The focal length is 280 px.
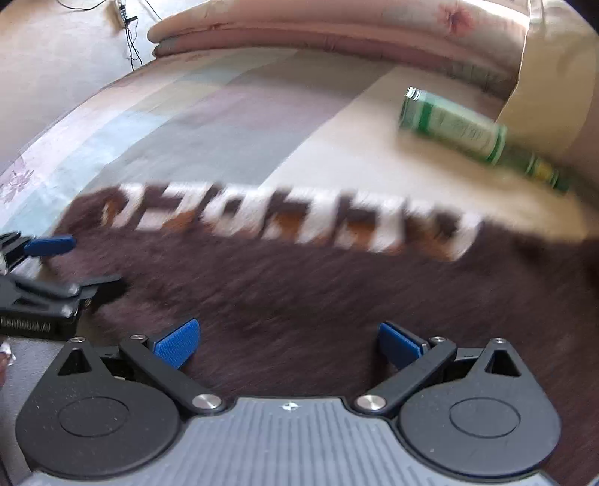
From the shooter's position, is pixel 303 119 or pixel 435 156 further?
pixel 303 119

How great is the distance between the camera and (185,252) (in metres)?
0.18

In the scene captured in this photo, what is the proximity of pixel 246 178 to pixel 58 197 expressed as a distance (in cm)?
27.4

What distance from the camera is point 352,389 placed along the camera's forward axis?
12.7 centimetres

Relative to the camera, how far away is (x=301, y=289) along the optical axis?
0.529ft

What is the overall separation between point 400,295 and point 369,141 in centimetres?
18.1

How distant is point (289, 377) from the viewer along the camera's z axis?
13.3cm

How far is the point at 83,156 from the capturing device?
0.33m

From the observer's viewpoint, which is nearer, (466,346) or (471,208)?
(466,346)

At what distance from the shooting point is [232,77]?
419mm

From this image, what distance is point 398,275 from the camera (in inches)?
6.40

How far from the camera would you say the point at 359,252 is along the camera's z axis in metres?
0.17

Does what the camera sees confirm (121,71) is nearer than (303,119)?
No

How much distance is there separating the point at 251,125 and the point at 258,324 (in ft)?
0.80

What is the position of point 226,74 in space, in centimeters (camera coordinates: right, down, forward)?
(-11.8, -34.2, 43.6)

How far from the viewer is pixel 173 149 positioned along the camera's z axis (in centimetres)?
28.9

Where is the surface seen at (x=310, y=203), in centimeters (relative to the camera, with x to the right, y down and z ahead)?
(1.5, -3.8, 19.5)

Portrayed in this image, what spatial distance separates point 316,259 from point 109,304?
0.14 meters

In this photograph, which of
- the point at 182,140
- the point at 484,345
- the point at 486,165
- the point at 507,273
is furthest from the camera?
the point at 182,140

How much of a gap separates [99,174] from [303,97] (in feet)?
0.95

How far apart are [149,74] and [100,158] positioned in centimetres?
44.4

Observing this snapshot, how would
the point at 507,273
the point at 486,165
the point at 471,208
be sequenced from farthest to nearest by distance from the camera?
the point at 486,165 → the point at 471,208 → the point at 507,273

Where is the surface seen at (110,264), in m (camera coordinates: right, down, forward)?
(-0.137, 0.006, 0.183)
